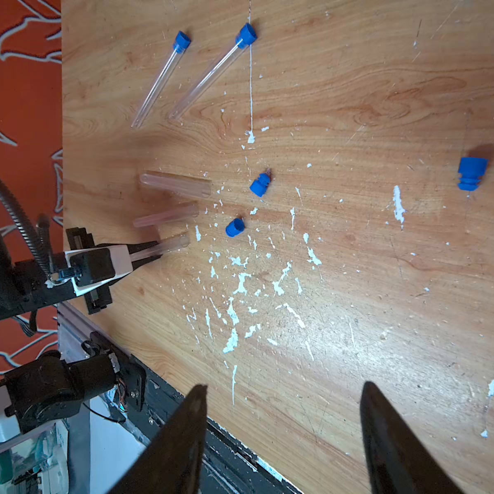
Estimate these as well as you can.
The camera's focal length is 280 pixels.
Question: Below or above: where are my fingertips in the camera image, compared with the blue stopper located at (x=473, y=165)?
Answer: below

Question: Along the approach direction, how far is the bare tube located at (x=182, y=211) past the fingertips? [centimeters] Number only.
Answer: 29.3

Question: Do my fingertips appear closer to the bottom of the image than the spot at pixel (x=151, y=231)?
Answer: yes

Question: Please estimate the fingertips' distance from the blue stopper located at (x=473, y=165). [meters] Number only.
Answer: 0.185

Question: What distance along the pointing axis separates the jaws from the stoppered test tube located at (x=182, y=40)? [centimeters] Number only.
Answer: 35.9

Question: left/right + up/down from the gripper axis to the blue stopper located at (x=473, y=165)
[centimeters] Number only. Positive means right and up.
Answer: 12.6, 4.7

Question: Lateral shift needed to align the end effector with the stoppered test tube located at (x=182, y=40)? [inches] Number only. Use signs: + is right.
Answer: -5.3

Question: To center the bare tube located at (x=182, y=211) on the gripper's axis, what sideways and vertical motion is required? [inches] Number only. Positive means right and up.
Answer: -5.7, -1.9

